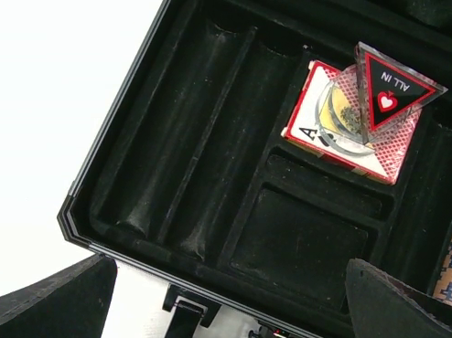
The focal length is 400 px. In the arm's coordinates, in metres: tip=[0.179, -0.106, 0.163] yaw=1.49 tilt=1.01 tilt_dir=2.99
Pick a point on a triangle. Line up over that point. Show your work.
Triangle: pixel (399, 89)
Where the gripper would land: (216, 266)
Offset right in the image ~ 0.123 m
Offset up in the image ~ 0.123 m
Image right, in the arm's axes = (cos(yaw), sin(yaw)) = (cos(1.49), sin(1.49)) = (0.081, 0.997)
Image up, in the arm's axes = (-sin(yaw), cos(yaw)) = (-0.997, 0.081)
Move = offset right * image right + offset up * image up = 0.123 * (0.081, 0.997) + 0.123 * (-0.997, 0.081) = (-0.113, 0.133) m
New position = tip + move = (0.179, -0.106) + (-0.113, 0.133) = (0.066, 0.027) m
Length of the move = sqrt((-0.113)**2 + 0.133**2) = 0.175 m
Lined up before moving (within 0.02 m)? 0.175 >= 0.02, so no
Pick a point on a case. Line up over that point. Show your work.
Case: pixel (202, 201)
Where the gripper would land: (216, 266)
Offset right in the image ~ -0.011 m
Offset up in the image ~ 0.049 m
Image right, in the arm's axes = (cos(yaw), sin(yaw)) = (cos(1.49), sin(1.49)) = (0.081, 0.997)
Image up, in the arm's axes = (-sin(yaw), cos(yaw)) = (-0.997, 0.081)
Move = offset right * image right + offset up * image up = -0.011 * (0.081, 0.997) + 0.049 * (-0.997, 0.081) = (-0.050, -0.007) m
New position = tip + move = (0.179, -0.106) + (-0.050, -0.007) = (0.129, -0.113) m
Length of the move = sqrt((-0.050)**2 + (-0.007)**2) = 0.050 m
Lined up before moving (within 0.02 m)? 0.050 >= 0.02, so no
